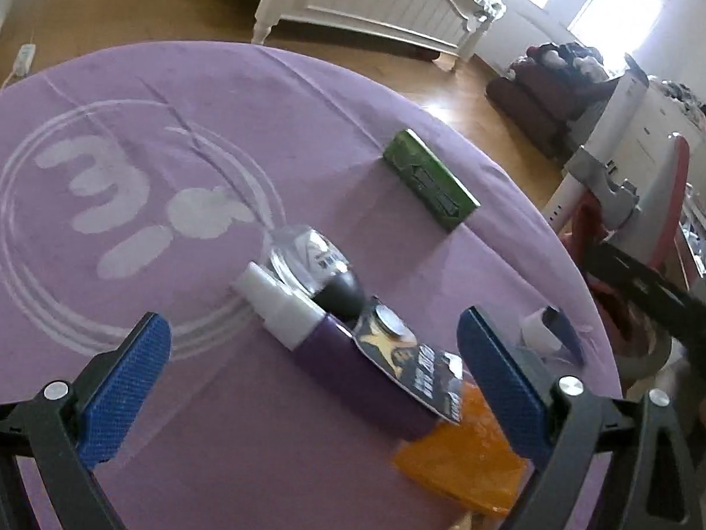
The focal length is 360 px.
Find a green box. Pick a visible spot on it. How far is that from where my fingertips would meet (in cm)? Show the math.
Where the fingertips would meet: pixel (312, 308), depth ≈ 13.1 cm
Green box: pixel (431, 180), depth ≈ 25.7 cm
Forward = object depth - fingertip depth = 25.7 - 13.1 = 12.6 cm
Right of the fingertips ≈ 8.7 cm
Down from the fingertips ≈ -6.0 cm
Distance = sqrt(forward^2 + right^2 + down^2) = sqrt(12.6^2 + 8.7^2 + (-6.0)^2) = 16.4 cm
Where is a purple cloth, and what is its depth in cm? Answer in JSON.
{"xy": [30, 291], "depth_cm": 11.1}
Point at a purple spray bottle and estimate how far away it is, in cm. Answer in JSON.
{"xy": [322, 350], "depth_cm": 13.7}
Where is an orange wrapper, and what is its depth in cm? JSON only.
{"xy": [469, 461], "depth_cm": 12.4}
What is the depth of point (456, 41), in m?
2.342
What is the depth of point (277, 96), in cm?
26.2
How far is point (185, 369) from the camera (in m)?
0.127
